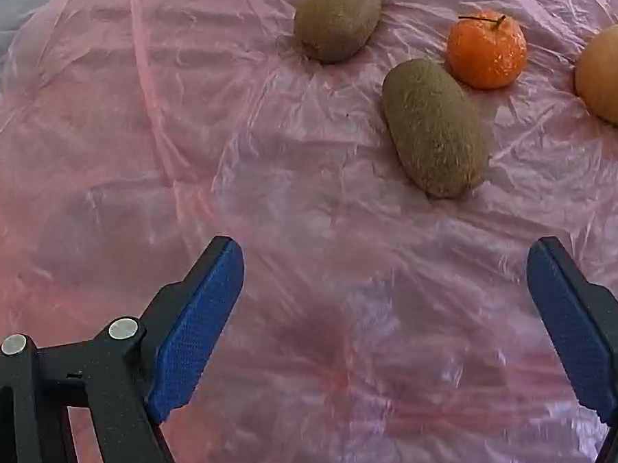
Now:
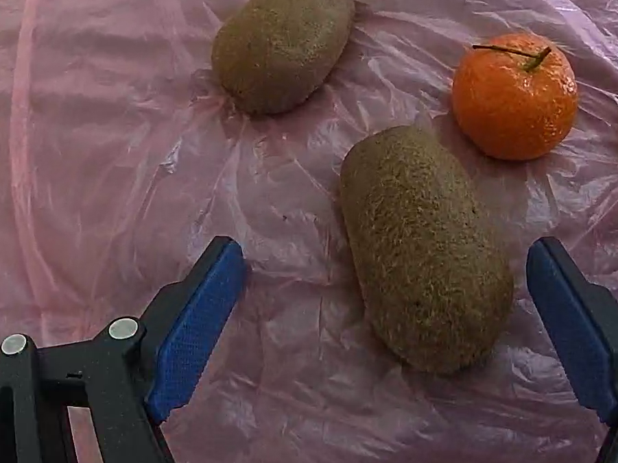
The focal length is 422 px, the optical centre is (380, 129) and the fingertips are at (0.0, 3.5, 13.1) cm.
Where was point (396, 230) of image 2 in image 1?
[419, 104]
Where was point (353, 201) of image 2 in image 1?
[392, 96]
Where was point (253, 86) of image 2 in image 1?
[325, 41]
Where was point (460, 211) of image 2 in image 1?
[456, 97]
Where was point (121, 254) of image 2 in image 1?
[240, 140]
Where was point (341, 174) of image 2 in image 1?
[381, 91]
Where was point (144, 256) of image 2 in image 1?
[257, 141]
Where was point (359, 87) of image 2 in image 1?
[387, 46]
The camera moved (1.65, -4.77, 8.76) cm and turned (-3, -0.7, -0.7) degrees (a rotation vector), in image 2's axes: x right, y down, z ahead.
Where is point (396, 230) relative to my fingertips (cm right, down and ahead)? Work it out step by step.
Match in image 1: (419, 104)
Lens distortion: small
Without the rotation = (419, 104) rotated by (3, 0.7, 0.7) degrees = (425, 82)
Parallax in y = 82 − 230 = -148 px
Pixels from centre = 82 − 129 = -47 px
Depth = (focal length × move down − pixels from centre × move ahead) ÷ parallax = (422 × (-4.77) − (-47) × 8.76) ÷ (-148) = (-2012.94 − (-411.72)) ÷ (-148) = -1601.22 ÷ (-148) = 10.8 cm
Right of the camera = (x − centre x) × depth ÷ focal length = (396 − 380) × 10.8 ÷ 422 = 0.4 cm
Down from the camera = (y − centre y) × depth ÷ focal length = (230 − 129) × 10.8 ÷ 422 = 2.6 cm
Offset = (right, down, depth) − fingertips = (0.4, 2.6, 10.8) − (0.0, 3.5, 13.1) = (0.4, -0.9, -2.3) cm
Between the fingers? maybe
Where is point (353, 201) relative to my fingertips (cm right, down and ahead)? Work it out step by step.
Match in image 1: (392, 96)
Lens distortion: small
Without the rotation = (392, 96) rotated by (3, 0.7, 0.7) degrees = (398, 74)
Parallax in y = 74 − 201 = -127 px
Pixels from centre = 74 − 129 = -55 px
Depth = (focal length × move down − pixels from centre × move ahead) ÷ parallax = (422 × (-4.77) − (-55) × 8.76) ÷ (-127) = (-2012.94 − (-481.8)) ÷ (-127) = -1531.14 ÷ (-127) = 12.1 cm
Right of the camera = (x − centre x) × depth ÷ focal length = (353 − 380) × 12.1 ÷ 422 = -0.8 cm
Down from the camera = (y − centre y) × depth ÷ focal length = (201 − 129) × 12.1 ÷ 422 = 2.1 cm
Offset = (right, down, depth) − fingertips = (-0.8, 2.1, 12.1) − (0.0, 3.5, 13.1) = (-0.8, -1.4, -1.0) cm
Between the fingers? maybe
